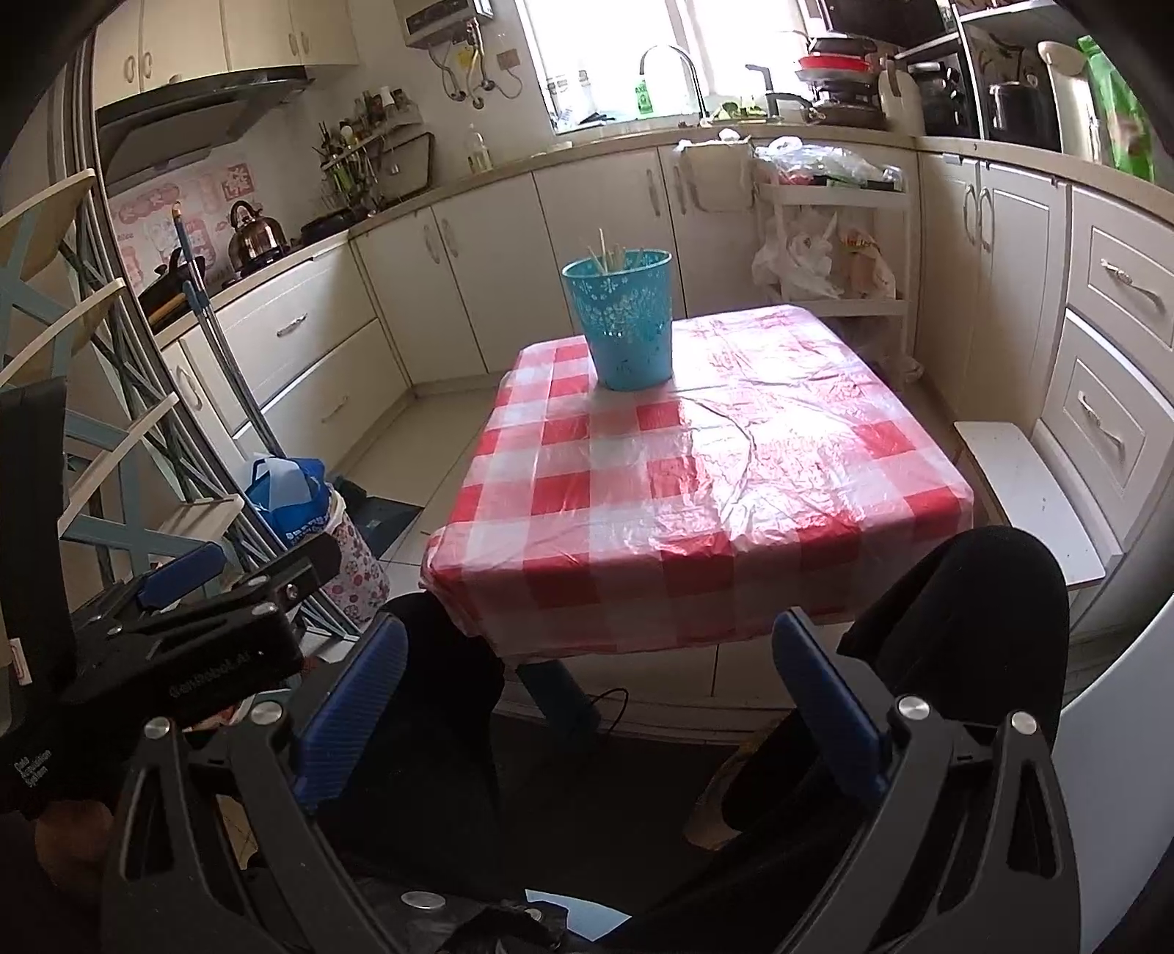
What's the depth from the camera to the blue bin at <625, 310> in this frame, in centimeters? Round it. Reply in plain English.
The blue bin at <625, 310> lies at roughly 49 cm from the camera.
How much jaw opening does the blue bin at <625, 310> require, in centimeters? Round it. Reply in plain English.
The estimated width of the blue bin at <625, 310> is 11 cm.
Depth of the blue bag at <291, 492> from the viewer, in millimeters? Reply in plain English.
The blue bag at <291, 492> lies at roughly 780 mm from the camera.
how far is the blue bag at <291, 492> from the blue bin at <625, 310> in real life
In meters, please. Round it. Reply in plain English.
The estimated distance from the blue bag at <291, 492> to the blue bin at <625, 310> is 0.75 m.
